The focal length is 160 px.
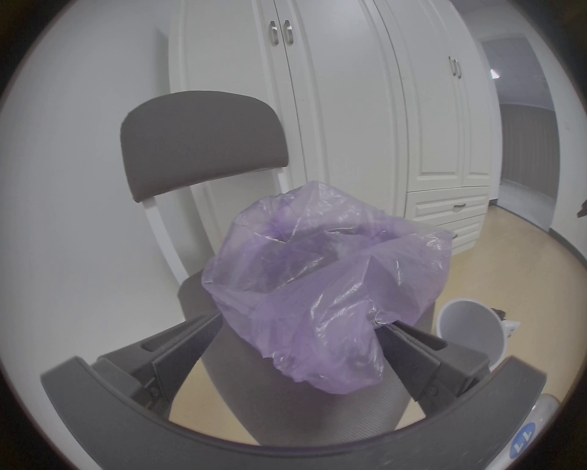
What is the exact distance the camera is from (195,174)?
0.26m

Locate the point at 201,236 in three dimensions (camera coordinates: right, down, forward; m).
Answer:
(-0.514, 0.006, 0.819)

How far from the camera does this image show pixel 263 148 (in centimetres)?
35.9

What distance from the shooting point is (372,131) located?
1.425 ft

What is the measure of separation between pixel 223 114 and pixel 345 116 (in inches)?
14.39

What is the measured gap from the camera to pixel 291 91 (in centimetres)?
37.2

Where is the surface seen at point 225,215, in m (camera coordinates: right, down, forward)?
(-0.236, -0.068, 0.530)

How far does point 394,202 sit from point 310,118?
0.43 m

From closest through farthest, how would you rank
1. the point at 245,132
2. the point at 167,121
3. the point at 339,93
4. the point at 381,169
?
the point at 167,121 → the point at 245,132 → the point at 339,93 → the point at 381,169

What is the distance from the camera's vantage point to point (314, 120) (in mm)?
417

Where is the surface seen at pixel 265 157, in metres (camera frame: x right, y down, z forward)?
(-0.068, -0.194, 0.368)

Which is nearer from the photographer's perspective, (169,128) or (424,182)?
(169,128)

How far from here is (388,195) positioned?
53.8cm

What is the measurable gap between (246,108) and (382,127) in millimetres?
435

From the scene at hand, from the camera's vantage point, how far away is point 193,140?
0.24 metres

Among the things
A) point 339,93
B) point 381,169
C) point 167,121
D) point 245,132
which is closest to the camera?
point 167,121

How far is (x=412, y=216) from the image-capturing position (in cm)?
57.9

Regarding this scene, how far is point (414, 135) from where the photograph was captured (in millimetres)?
435

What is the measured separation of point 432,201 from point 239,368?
847 millimetres

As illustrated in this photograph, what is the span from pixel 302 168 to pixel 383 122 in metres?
0.33

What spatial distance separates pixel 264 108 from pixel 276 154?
5.25 inches

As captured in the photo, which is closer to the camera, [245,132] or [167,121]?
[167,121]

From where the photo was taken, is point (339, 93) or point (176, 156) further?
point (339, 93)
